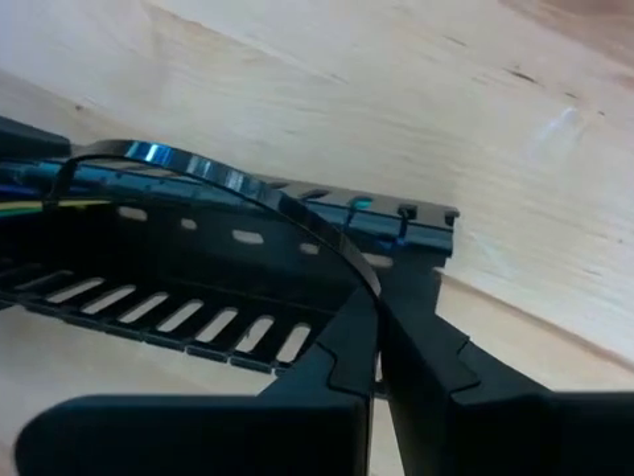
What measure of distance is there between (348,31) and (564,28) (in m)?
0.070

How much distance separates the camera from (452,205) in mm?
150

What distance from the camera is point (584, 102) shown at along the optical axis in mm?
133

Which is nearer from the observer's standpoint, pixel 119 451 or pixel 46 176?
pixel 119 451

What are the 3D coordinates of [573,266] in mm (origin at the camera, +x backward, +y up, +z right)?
(-145, -10, 91)

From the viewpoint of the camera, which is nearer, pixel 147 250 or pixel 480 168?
pixel 480 168

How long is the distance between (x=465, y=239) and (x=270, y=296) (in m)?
0.078

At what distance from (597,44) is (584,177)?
42 mm

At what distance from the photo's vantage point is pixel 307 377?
0.206 feet

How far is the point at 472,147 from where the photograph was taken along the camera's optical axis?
0.145 metres

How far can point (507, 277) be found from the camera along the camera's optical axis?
0.151 metres

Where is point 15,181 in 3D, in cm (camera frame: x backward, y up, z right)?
(-15.6, 1.9, -10.4)

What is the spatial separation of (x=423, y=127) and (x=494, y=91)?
2.6 centimetres

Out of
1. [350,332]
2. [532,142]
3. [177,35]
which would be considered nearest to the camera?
[350,332]

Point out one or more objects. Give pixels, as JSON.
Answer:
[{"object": "flat black zip tie", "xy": [245, 185]}]

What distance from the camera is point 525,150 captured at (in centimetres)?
14.1

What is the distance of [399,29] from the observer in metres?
0.143

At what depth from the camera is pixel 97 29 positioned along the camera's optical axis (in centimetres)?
16.9
